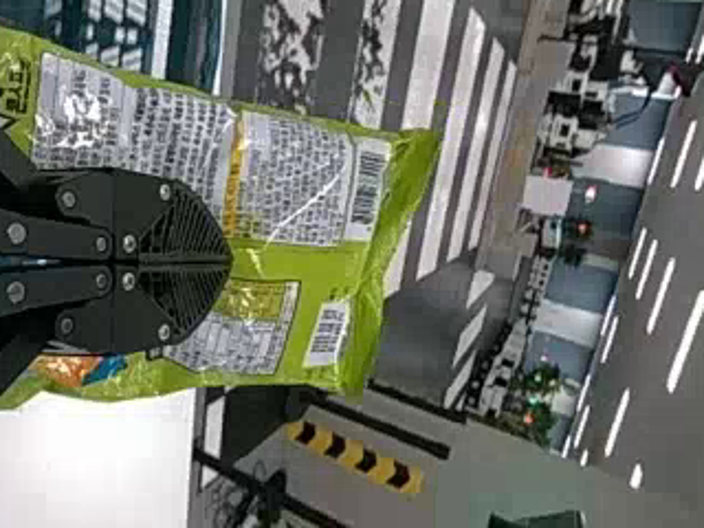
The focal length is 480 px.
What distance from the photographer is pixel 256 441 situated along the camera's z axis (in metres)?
2.439

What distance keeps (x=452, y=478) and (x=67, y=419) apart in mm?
2343

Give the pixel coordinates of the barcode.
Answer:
(370, 190)

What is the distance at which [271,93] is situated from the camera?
184.4 cm

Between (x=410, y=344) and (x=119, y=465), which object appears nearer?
(x=119, y=465)

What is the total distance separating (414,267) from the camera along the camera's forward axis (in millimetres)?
4066

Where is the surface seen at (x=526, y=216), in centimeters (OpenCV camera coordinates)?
(332.0, -89.8, 890.7)

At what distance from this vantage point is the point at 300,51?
1.934 metres

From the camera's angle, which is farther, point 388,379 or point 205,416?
point 388,379

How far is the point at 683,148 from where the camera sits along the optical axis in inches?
354.40

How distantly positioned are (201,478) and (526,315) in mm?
13398

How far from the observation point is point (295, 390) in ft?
8.550

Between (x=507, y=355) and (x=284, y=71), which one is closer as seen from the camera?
(x=284, y=71)

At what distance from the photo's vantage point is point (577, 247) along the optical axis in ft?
44.252

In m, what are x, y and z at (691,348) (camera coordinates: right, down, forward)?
(3.834, 0.959, 5.185)

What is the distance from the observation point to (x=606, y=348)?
11.416 meters

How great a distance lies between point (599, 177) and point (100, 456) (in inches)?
574.90

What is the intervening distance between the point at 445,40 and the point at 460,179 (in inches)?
61.16
